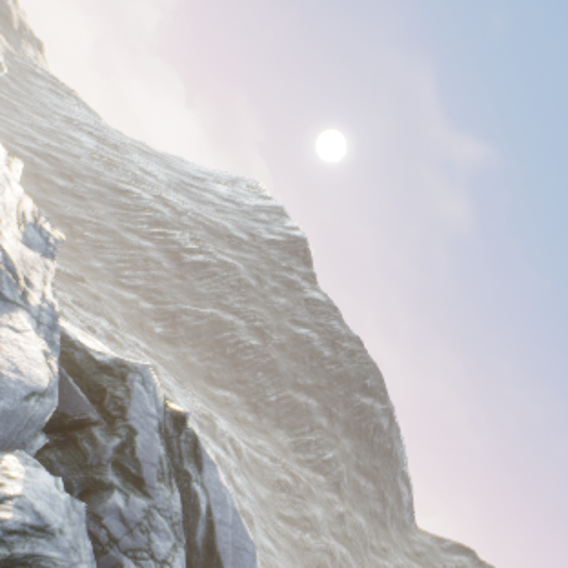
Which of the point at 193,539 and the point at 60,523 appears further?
the point at 193,539

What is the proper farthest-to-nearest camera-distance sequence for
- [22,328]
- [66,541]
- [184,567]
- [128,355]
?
1. [128,355]
2. [184,567]
3. [22,328]
4. [66,541]

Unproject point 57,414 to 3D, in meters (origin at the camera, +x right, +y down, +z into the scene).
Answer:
(-7.96, 4.83, 22.01)

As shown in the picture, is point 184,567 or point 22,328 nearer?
point 22,328

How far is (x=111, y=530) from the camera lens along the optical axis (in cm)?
1937

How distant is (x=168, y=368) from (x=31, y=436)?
63.0 meters

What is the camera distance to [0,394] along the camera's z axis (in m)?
15.4

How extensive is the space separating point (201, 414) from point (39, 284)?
47922mm

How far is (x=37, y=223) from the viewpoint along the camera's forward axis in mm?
21484

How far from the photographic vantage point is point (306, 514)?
73.2m

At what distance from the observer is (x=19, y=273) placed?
61.6ft

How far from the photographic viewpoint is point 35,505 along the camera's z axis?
51.8ft

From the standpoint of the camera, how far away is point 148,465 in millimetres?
22340

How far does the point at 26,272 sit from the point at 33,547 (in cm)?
827

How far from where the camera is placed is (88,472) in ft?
69.5

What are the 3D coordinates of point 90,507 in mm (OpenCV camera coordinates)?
(-6322, 7537, 19912)

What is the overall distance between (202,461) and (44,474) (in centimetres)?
899

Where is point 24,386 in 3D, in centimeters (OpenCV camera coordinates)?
(-675, 286, 1649)

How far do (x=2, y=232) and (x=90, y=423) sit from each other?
7.54 m

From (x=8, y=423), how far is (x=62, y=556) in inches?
150

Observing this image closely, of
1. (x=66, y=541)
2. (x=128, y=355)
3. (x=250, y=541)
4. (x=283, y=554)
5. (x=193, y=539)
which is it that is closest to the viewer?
(x=66, y=541)

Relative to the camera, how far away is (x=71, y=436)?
22279 mm

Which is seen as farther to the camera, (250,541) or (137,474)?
(250,541)
